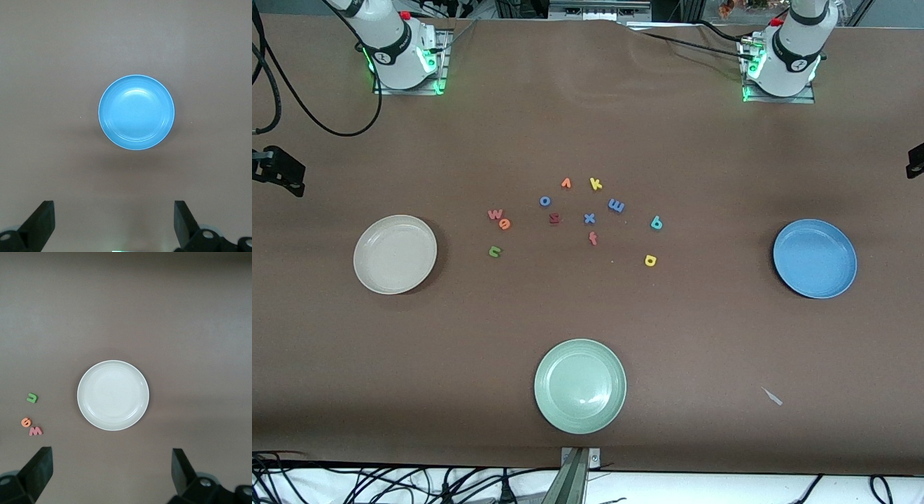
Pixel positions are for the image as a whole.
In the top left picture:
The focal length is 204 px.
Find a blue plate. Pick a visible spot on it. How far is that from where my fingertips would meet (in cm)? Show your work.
Where the fingertips would meet: pixel (115, 205), depth ≈ 16.4 cm
Blue plate: pixel (136, 112), depth ≈ 54.3 cm
Ahead = object depth - fingertip depth = 54.3 - 16.4 = 37.9 cm
Right of the fingertips ≈ 3.5 cm
Down from the fingertips ≈ -10.5 cm
Straight-line distance = sqrt(ahead^2 + right^2 + down^2) = sqrt(37.9^2 + 3.5^2 + (-10.5)^2) = 39.5 cm
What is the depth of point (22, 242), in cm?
10.2
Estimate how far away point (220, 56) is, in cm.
51.2
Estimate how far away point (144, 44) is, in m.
0.512
